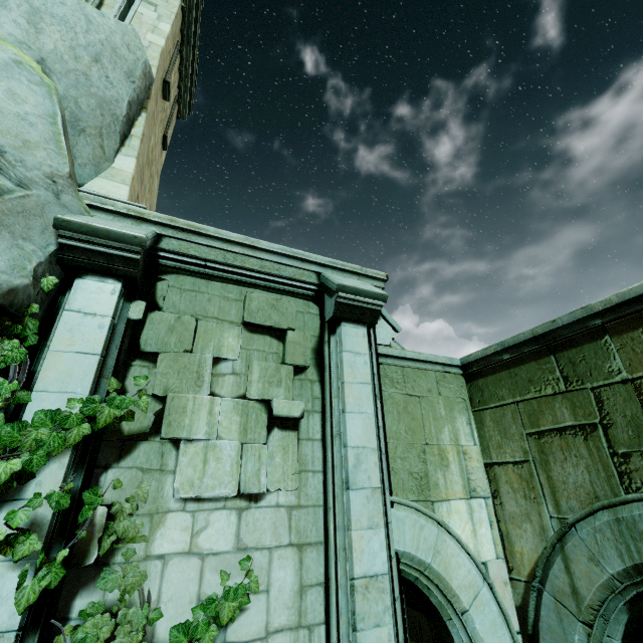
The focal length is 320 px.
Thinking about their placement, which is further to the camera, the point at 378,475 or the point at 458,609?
the point at 458,609

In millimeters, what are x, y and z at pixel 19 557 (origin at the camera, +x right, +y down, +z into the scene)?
(-2478, 1934, 2639)

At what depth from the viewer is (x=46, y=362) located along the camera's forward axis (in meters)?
3.32

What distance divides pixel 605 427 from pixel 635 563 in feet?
5.01

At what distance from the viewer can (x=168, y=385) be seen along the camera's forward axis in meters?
4.02

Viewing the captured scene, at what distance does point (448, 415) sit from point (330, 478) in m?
2.99

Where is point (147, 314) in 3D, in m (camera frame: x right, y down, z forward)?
(-2.30, -0.09, 4.25)

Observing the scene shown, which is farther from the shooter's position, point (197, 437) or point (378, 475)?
point (378, 475)

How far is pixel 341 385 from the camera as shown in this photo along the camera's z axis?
4711mm

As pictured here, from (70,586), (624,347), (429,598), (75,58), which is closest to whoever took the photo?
(70,586)

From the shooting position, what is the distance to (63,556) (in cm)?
280

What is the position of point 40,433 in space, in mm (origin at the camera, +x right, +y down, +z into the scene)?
(-2593, 1034, 2969)

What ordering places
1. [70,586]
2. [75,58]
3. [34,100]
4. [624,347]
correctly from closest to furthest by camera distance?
1. [70,586]
2. [34,100]
3. [624,347]
4. [75,58]

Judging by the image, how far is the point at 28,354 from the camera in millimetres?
3445

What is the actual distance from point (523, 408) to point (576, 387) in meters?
0.90

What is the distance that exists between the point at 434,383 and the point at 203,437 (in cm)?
435

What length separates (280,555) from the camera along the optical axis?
380 cm

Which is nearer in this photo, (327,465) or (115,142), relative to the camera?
(327,465)

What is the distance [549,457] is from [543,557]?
1.38 meters

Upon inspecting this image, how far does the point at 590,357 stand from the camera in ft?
15.3

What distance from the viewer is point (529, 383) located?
5402 mm

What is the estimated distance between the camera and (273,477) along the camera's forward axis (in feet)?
13.5

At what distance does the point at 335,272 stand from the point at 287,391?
2.29 metres
